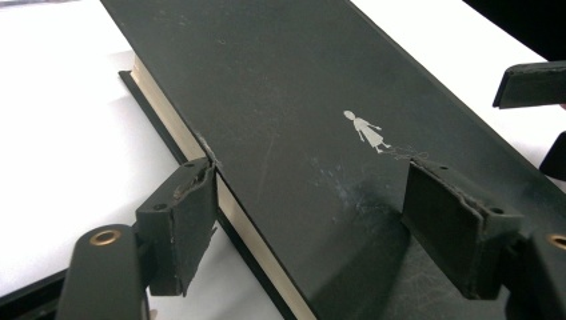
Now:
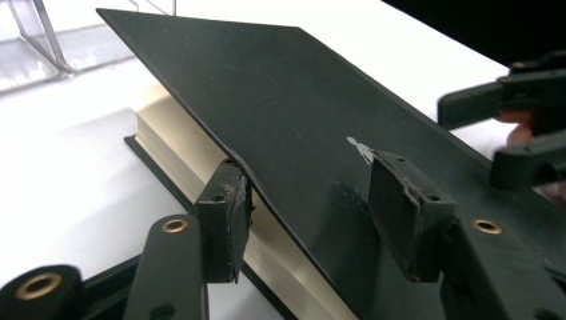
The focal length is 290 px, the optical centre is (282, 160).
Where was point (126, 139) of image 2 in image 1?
[121, 73]
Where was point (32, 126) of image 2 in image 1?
[21, 43]
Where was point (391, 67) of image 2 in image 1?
[422, 43]
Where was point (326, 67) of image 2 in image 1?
[349, 24]
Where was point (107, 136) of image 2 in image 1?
[101, 67]
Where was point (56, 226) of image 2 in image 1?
[30, 149]
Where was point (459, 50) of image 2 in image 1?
[501, 37]
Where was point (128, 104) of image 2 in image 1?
hidden
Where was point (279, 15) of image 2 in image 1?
out of view
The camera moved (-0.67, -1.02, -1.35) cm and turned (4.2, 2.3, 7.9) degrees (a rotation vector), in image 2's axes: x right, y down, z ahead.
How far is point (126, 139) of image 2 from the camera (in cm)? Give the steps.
Same point in image 1: (121, 73)
Lens distortion: small
Without the rotation = (121, 73) rotated by (-4.2, -2.3, -7.9) degrees = (99, 118)
Shift in x = 99 - 126 = -27 px
Pixels from centre = 99 - 282 = -183 px
Depth = (focal length * move right - pixels from centre * move ahead) / shift = (290 * (-0.67) - (-183) * (-1.35)) / (-27) = (-194.3 - 247.05) / (-27) = -441.35 / (-27) = 16.3 cm
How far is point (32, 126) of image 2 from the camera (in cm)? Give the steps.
Same point in image 1: (21, 43)
Lens distortion: small
Without the rotation = (21, 43) rotated by (-4.2, -2.3, -7.9) degrees = (-7, 101)
Shift in x = -7 - 32 = -39 px
Pixels from centre = -7 - 282 = -289 px
Depth = (focal length * move right - pixels from centre * move ahead) / shift = (290 * (-0.67) - (-289) * (-1.35)) / (-39) = (-194.3 - 390.15) / (-39) = -584.45 / (-39) = 15.0 cm
